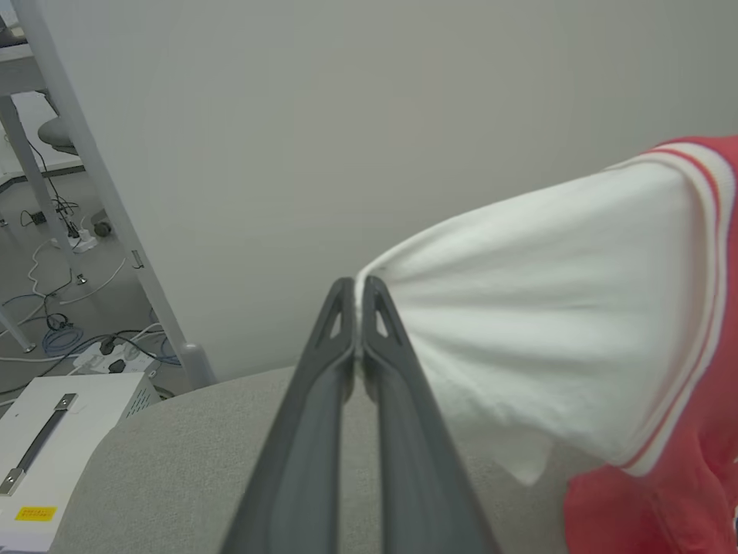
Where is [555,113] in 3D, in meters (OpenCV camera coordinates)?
(0.285, -0.252, 0.585)

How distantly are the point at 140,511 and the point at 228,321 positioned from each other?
1.199 ft

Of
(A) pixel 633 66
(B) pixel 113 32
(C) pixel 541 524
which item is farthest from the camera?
(A) pixel 633 66

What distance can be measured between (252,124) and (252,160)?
0.05 meters

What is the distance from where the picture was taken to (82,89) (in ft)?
1.34

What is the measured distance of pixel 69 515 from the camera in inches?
14.18

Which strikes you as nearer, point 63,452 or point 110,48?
point 110,48

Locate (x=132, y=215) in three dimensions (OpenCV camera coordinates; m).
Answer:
(-0.354, -0.093, 0.535)

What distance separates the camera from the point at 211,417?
0.43m

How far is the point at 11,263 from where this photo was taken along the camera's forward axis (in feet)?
4.98

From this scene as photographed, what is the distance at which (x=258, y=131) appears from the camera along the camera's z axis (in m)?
0.51

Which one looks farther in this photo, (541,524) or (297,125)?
(297,125)

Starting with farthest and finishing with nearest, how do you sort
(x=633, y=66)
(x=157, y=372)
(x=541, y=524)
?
(x=157, y=372)
(x=633, y=66)
(x=541, y=524)

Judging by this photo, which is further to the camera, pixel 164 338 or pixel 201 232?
pixel 164 338

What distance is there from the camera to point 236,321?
68.6cm

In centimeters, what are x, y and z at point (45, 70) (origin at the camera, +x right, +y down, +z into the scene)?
(-33.3, -21.3, 34.7)

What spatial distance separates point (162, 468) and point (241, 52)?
488mm

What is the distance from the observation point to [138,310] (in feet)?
3.98

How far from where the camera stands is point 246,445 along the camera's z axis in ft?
1.31

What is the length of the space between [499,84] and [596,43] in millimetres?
149

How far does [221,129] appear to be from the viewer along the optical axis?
0.49m

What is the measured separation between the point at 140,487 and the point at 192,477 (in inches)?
2.22

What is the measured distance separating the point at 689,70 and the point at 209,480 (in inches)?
34.53
